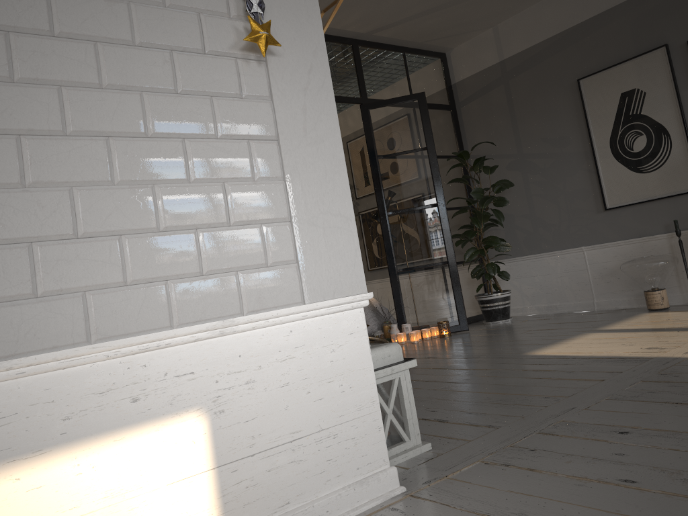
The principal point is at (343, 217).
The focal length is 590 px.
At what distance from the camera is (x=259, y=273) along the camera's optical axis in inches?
63.0

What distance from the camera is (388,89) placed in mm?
6083

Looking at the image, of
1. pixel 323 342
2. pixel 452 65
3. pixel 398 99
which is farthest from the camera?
pixel 452 65

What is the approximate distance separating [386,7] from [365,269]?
12.4 ft

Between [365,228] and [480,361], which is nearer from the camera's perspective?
[480,361]

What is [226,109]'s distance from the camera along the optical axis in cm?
163

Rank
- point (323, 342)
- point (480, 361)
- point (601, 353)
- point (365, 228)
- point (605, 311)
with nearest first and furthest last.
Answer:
point (323, 342), point (601, 353), point (480, 361), point (605, 311), point (365, 228)

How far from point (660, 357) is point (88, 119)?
2900 millimetres

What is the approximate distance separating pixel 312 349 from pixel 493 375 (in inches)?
74.3

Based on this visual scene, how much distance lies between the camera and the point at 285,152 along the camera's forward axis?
1.73 m

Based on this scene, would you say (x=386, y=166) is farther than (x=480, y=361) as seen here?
Yes

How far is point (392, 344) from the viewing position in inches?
85.0

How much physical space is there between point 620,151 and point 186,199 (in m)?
4.70

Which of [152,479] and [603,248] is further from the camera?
[603,248]

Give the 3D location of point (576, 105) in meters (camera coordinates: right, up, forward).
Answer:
(2.17, 1.04, 5.55)

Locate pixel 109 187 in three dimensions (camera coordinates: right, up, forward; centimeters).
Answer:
(-55, 7, 141)

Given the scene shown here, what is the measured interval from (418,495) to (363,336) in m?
0.47

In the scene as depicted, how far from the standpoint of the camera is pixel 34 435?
1.24 metres

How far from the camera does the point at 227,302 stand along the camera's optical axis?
153cm

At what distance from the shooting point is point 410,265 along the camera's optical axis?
5630 millimetres

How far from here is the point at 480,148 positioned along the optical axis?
6.45 m

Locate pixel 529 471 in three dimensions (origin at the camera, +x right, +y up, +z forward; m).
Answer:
(0.55, -0.75, 1.76)

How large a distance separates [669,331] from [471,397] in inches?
66.7
